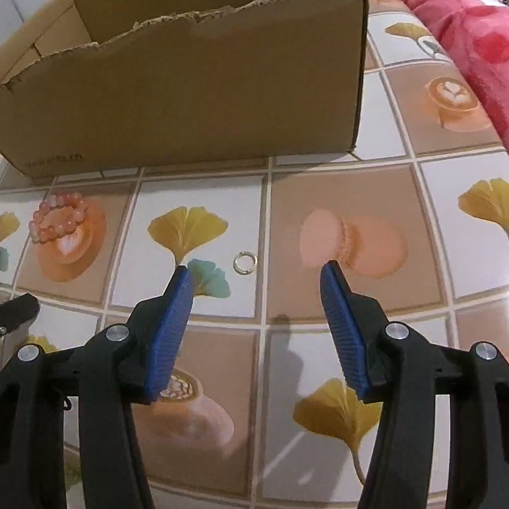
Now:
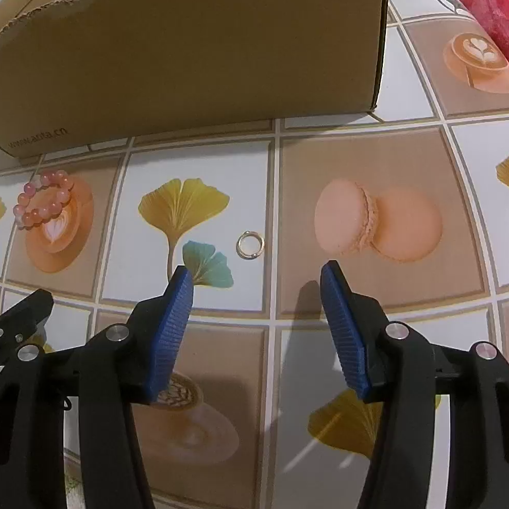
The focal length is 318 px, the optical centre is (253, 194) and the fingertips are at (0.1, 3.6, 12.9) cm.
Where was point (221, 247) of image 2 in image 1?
[220, 264]
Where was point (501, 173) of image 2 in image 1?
[462, 203]
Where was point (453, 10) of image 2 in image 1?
[432, 55]
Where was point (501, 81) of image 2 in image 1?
[469, 121]
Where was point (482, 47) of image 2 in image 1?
[455, 89]
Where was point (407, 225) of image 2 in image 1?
[377, 247]
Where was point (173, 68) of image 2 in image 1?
[183, 112]
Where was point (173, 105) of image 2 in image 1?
[181, 143]
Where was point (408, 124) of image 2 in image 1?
[382, 162]
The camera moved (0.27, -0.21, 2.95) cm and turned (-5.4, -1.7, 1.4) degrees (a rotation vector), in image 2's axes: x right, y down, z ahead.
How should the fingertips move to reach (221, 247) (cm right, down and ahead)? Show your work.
In image 1: (220, 264)
Lens distortion: small
Corrected for the turn = (220, 264) rotated by (5.4, 1.7, -1.4) degrees = (231, 234)
Parallax in y = 234 − 247 = -13 px
Pixels from centre = 234 − 194 = 40 px
Depth = (focal length × move down − pixels from centre × move ahead) / parallax = (318 × (-0.21) − 40 × 2.95) / (-13) = (-66.78 − 118) / (-13) = -184.78 / (-13) = 14.2 cm
Right of the camera = (x − centre x) × depth / focal length = (221 − 253) × 14.2 / 318 = -1.4 cm
Down from the camera = (y − centre y) × depth / focal length = (247 − 194) × 14.2 / 318 = 2.4 cm
Offset = (right, down, depth) − fingertips = (-1.4, 2.4, 14.2) − (0.1, 3.6, 12.9) = (-1.5, -1.2, 1.3) cm
Between the fingers? no
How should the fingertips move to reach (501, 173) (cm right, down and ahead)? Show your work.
In image 1: (462, 203)
Lens distortion: too large to triangulate
Depth ≈ 12.4 cm
Right of the camera ≈ 12.5 cm
Down from the camera ≈ -1.1 cm
Offset = (right, down, depth) − fingertips = (12.5, -1.1, 12.4) − (0.1, 3.6, 12.9) = (12.4, -4.7, -0.5) cm
Between the fingers? no
